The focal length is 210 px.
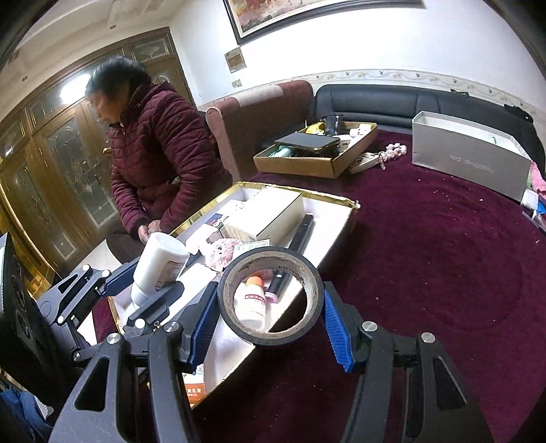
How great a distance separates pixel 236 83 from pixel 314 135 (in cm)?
235.3

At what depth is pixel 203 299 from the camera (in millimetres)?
96

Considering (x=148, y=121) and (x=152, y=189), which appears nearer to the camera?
(x=148, y=121)

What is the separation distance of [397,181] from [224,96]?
9.313 ft

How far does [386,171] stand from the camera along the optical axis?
14.55 inches

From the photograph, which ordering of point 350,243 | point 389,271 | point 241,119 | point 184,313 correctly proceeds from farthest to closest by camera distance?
point 241,119, point 350,243, point 389,271, point 184,313

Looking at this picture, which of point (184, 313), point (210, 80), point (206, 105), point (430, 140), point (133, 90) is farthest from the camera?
point (206, 105)

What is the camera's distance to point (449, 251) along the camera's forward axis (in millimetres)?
199

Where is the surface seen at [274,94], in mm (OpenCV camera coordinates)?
(29, -1013, 1332)

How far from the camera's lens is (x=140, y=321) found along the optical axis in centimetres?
11.3

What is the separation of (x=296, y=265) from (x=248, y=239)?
15.2cm

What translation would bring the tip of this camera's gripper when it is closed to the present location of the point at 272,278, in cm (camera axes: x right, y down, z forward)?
(0.1, 2.2, 12.0)

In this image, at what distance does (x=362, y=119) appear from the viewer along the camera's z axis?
1.24 m

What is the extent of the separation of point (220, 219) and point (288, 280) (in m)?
0.14

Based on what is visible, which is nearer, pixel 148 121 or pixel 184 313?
pixel 184 313

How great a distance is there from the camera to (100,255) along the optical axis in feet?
6.73

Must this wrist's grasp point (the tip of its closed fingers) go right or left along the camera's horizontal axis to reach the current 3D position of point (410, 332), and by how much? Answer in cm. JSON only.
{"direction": "right", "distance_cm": 13.5}

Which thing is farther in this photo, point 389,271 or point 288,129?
point 288,129

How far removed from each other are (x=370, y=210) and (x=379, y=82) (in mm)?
1569

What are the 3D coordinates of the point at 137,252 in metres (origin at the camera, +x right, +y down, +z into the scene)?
(-0.468, 0.080, 0.625)

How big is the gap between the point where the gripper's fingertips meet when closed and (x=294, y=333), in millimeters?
38

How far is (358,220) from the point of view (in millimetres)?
291

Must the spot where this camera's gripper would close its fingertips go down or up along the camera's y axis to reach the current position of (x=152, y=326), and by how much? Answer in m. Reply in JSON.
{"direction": "down", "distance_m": 0.033}

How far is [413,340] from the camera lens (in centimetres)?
6.5

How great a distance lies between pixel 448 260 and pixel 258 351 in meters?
0.24

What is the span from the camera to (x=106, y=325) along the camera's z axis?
0.24 metres

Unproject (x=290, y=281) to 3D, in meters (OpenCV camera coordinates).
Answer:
(0.022, 0.060, 0.239)
